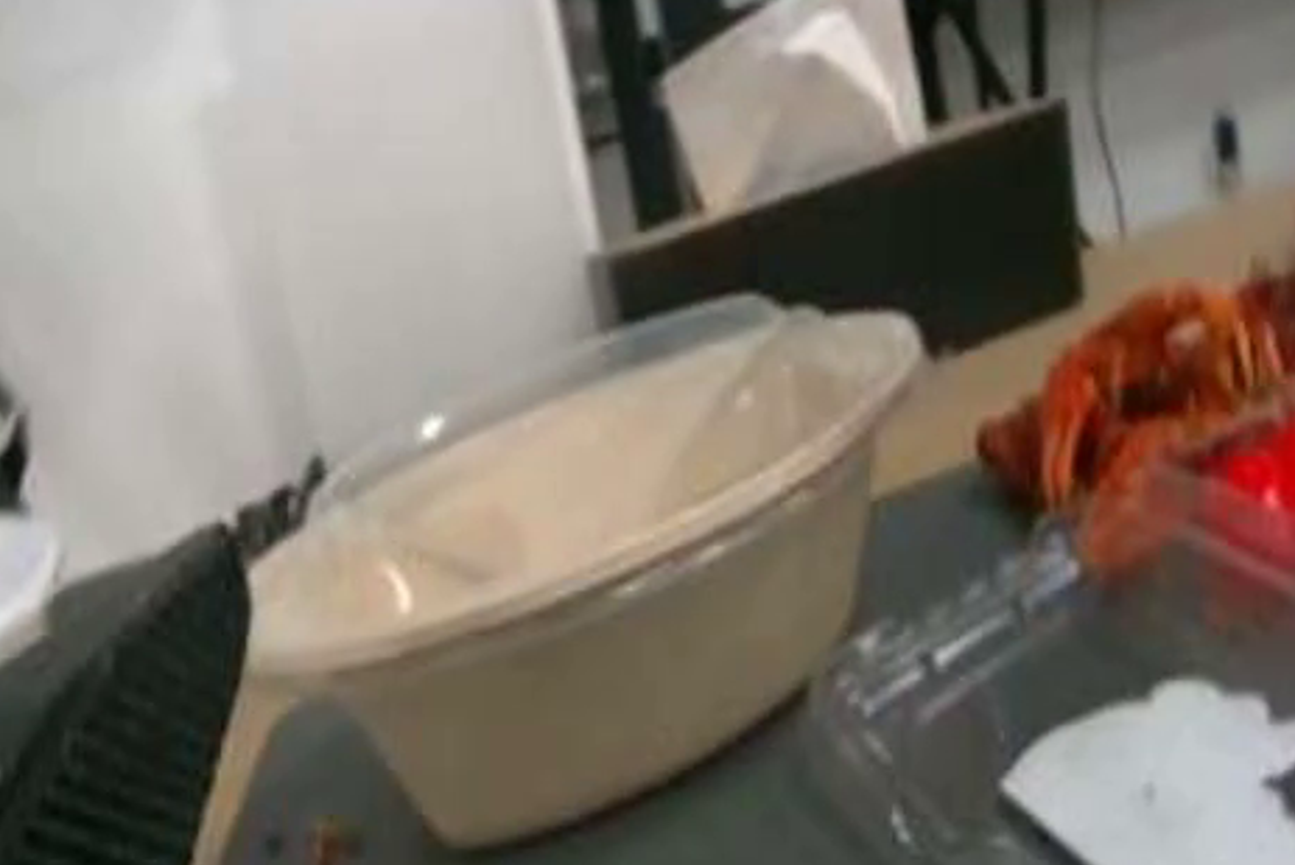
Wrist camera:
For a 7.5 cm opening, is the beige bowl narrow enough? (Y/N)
N.
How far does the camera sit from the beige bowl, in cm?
31.9 cm.
